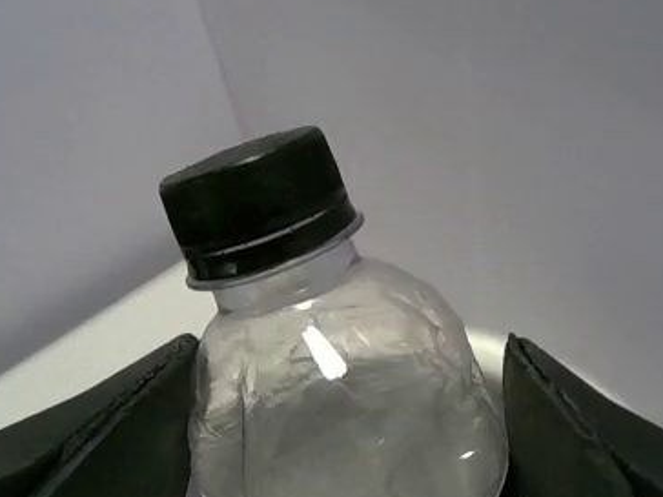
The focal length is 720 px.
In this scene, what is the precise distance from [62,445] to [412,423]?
2.31 inches

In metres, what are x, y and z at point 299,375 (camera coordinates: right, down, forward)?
(-0.005, 0.022, 0.124)

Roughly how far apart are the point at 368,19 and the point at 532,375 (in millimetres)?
445

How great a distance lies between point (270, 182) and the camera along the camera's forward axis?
12.4 centimetres

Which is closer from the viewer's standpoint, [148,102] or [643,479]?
[643,479]

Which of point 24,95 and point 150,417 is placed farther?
point 24,95

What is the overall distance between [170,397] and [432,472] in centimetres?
4.8

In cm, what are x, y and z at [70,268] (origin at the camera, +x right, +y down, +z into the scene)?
(-28.0, 2.2, 78.8)

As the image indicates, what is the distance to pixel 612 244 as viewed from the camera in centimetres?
42.8

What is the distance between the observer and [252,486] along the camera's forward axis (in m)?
0.127

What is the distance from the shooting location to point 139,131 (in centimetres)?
76.8

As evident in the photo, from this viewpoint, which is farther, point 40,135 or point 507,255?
point 40,135

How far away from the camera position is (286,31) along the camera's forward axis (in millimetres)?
634

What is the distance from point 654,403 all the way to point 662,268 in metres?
0.121

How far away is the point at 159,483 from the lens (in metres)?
0.119

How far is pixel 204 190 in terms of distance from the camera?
4.92 inches

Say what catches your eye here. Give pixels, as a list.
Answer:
- clear bottle [348,445]

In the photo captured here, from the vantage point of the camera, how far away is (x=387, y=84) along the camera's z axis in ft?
1.798
